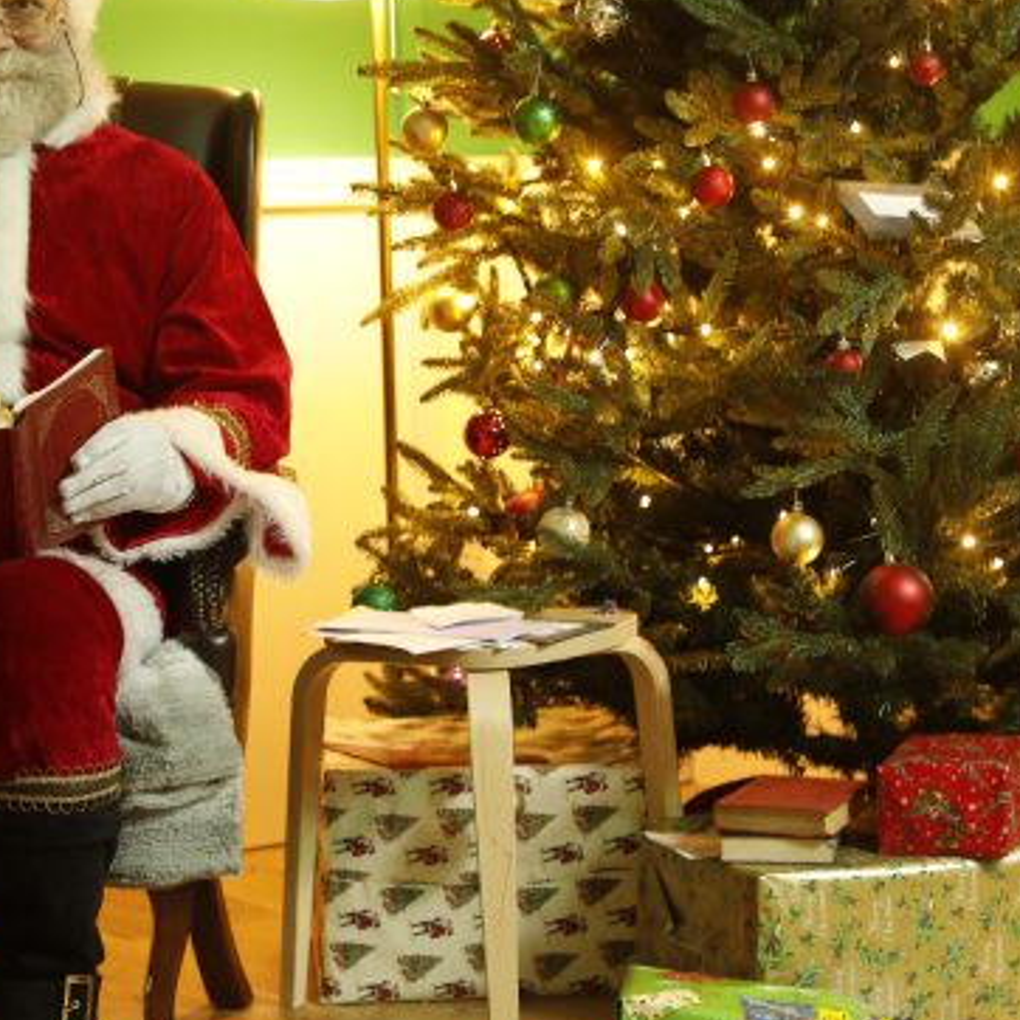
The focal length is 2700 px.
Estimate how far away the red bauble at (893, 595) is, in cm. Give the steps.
Edges: (897, 562), (897, 636)
True size: about 7.8 cm
Apparent size = 636 - 562 = 74 px
Depth = focal length * true size / apparent size = 2700 * 7.8 / 74 = 284.6 cm
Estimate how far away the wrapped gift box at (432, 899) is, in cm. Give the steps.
Edges: (320, 882), (639, 882)
True size: about 36.0 cm
Apparent size = 639 - 320 = 319 px
Depth = focal length * true size / apparent size = 2700 * 36.0 / 319 = 304.7 cm
